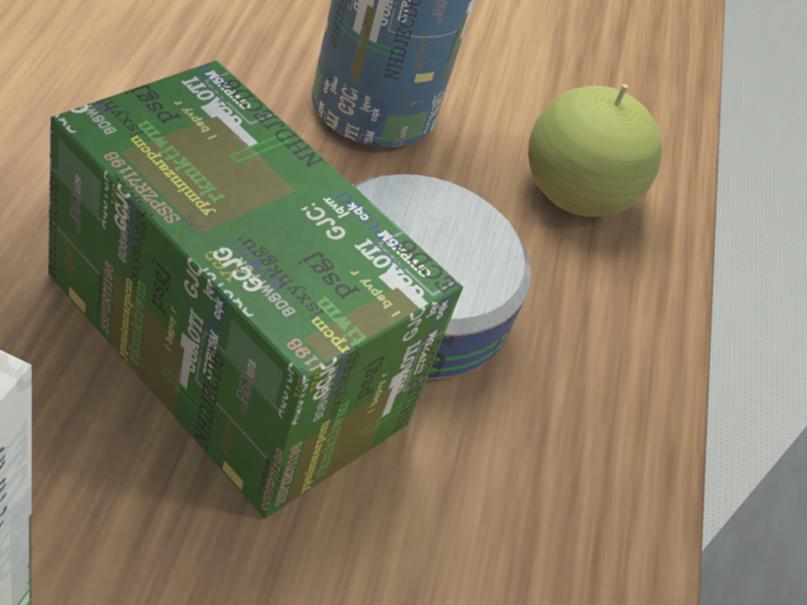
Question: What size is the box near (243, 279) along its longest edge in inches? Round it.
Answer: 6 inches

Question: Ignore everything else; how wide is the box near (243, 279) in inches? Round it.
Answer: 4 inches

